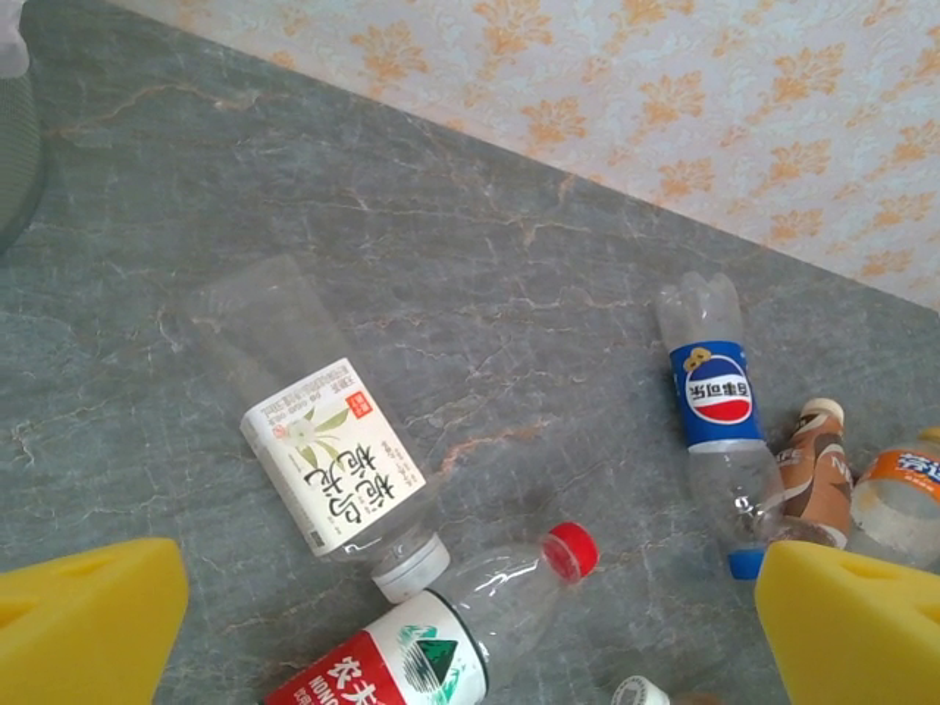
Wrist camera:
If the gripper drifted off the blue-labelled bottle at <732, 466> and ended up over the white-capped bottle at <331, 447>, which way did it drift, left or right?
Left
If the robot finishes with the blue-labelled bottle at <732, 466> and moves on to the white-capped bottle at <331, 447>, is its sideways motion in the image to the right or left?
Left
